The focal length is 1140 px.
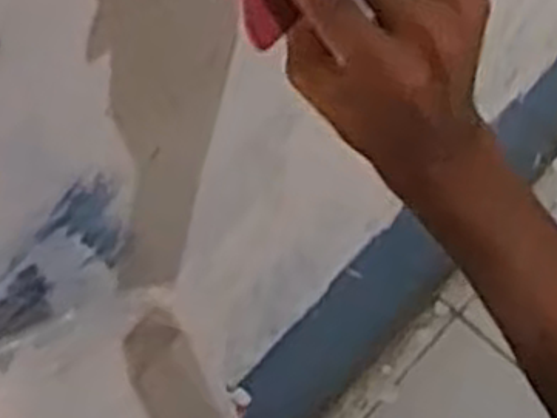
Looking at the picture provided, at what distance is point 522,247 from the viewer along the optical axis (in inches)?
19.26

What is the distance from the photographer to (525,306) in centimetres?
49.4

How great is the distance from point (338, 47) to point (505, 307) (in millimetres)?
142

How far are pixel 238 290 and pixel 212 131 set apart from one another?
26.9 cm

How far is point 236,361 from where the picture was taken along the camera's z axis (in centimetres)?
106.1

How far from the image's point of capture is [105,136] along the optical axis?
1.948ft

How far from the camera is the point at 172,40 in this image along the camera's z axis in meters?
0.570

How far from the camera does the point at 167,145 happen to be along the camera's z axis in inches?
25.89

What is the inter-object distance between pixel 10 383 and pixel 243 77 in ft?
0.707

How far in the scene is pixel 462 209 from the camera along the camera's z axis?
1.607 ft

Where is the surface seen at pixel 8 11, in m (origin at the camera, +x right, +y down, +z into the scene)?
(-0.105, -0.078, 0.470)

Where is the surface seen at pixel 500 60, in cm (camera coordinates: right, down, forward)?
(20.4, -13.6, 103.1)

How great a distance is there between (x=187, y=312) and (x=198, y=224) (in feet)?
0.341

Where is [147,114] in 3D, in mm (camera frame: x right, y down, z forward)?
(-68, -49, 616)

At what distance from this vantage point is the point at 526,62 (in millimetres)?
1142

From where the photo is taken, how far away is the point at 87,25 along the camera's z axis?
51.6 centimetres
